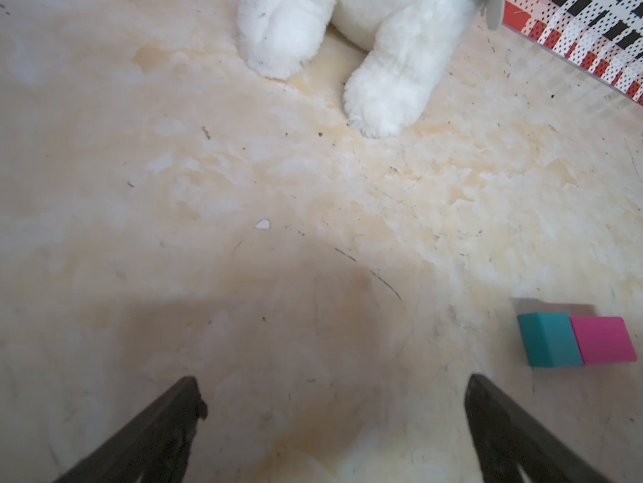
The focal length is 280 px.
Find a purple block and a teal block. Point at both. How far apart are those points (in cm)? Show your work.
Purple block: pixel (602, 332), depth ≈ 18.8 cm
Teal block: pixel (547, 329), depth ≈ 17.2 cm
Difference in the image plane ≈ 5.1 cm
Depth difference = 18.8 - 17.2 = 1.6 cm
Total distance = sqrt(difference in the image plane^2 + depth difference^2) = sqrt(5.1^2 + 1.6^2) = 5.3 cm
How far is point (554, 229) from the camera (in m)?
0.24
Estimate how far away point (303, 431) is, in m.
0.12
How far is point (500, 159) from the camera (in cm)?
24.2
